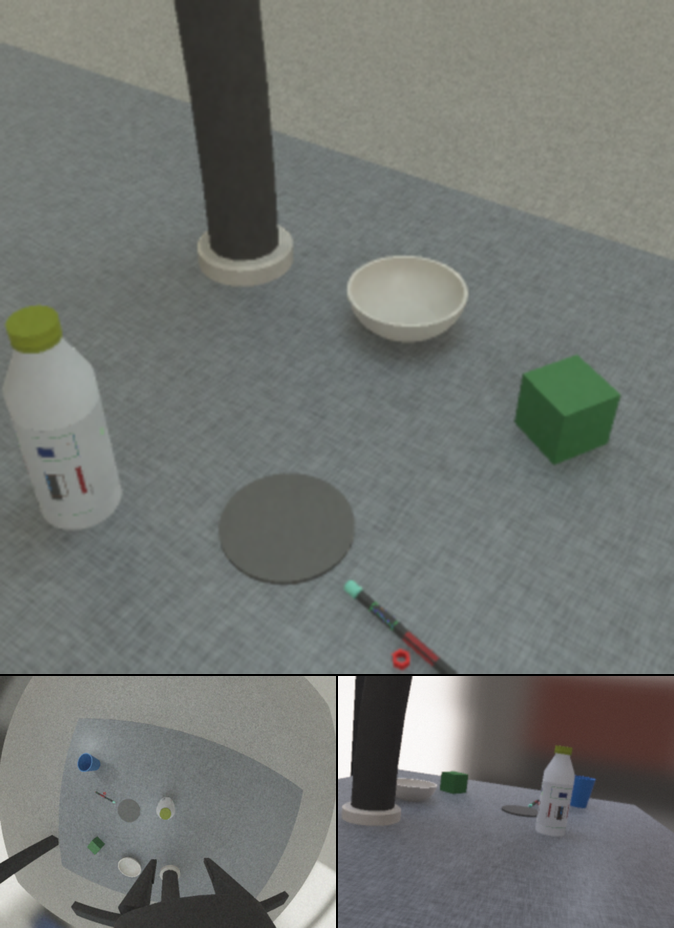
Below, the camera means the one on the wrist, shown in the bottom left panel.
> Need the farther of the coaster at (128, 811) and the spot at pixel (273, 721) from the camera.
The spot at pixel (273, 721), I'd say.
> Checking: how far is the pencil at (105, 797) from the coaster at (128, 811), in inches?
Just about 4.3 in.
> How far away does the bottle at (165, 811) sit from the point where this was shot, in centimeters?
The camera is 33.4 cm from the bottle at (165, 811).
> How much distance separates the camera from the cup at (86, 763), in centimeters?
The camera is 43.7 cm from the cup at (86, 763).
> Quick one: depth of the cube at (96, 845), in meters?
Close to 0.464 m.
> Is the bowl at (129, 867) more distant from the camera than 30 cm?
yes
